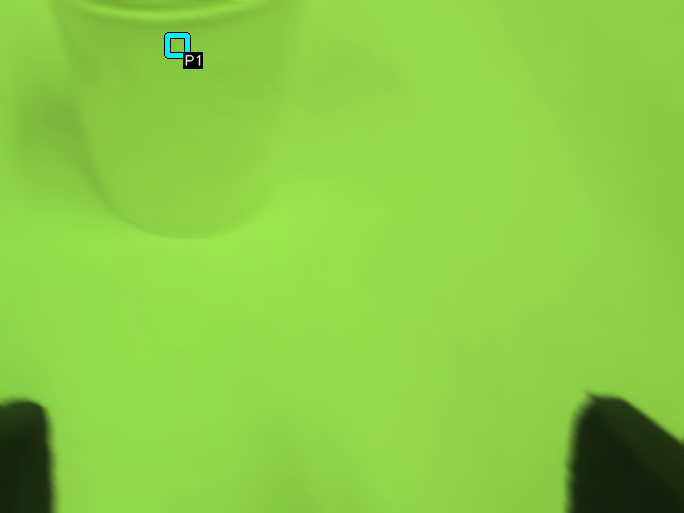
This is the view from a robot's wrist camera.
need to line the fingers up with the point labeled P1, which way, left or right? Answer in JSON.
{"answer": "left"}

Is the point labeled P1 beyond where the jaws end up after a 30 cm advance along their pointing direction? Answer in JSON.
{"answer": false}

